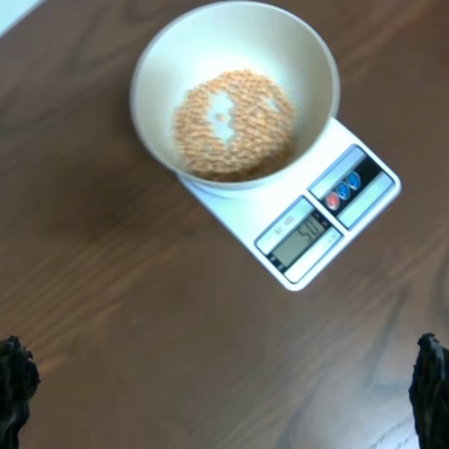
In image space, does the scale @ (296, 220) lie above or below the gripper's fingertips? Above.
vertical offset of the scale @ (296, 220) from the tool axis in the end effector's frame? 0.092 metres down.
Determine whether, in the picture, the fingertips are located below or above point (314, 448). Above.
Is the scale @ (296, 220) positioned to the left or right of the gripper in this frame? right
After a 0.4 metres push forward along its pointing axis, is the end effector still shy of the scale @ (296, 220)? No.
